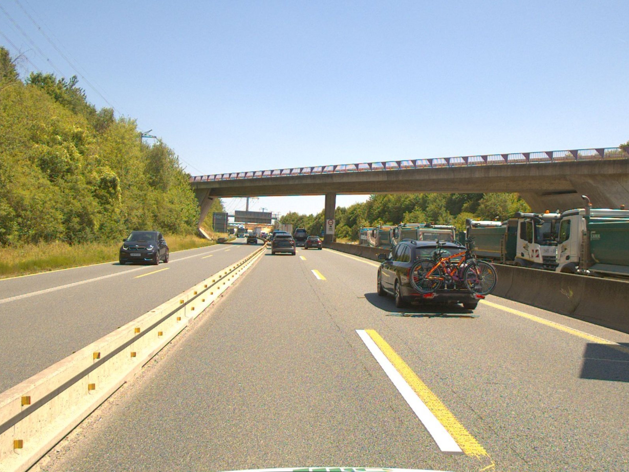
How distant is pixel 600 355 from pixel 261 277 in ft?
51.1

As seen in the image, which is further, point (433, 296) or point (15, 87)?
point (15, 87)

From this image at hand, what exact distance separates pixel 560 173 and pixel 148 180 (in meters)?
38.1

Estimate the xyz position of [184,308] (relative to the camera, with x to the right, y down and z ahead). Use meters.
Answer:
(-2.12, 1.13, 10.30)

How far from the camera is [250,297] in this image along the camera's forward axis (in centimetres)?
1538

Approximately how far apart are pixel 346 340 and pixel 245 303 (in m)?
5.13

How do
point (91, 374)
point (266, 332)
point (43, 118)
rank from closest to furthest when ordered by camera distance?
point (91, 374) → point (266, 332) → point (43, 118)

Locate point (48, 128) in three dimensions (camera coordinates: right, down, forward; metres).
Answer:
(-17.48, -6.75, 41.56)

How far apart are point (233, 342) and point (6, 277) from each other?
15.3 meters

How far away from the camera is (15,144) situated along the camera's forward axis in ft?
111

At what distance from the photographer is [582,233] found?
70.3 feet

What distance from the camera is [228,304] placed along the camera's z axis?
549 inches

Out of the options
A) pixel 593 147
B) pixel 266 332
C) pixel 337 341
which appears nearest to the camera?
pixel 337 341

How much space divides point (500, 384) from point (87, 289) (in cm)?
1296

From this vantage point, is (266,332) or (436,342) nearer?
(436,342)

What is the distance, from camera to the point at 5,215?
92.5ft

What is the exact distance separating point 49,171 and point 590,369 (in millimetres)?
35476

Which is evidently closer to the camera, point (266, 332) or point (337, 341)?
point (337, 341)

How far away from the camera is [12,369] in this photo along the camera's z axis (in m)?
7.11

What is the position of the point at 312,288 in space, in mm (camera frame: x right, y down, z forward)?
(-53, 1442, 18243)

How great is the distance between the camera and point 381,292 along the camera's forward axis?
53.8 feet

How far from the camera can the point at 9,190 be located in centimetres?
2857

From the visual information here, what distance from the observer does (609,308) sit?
12.0 m
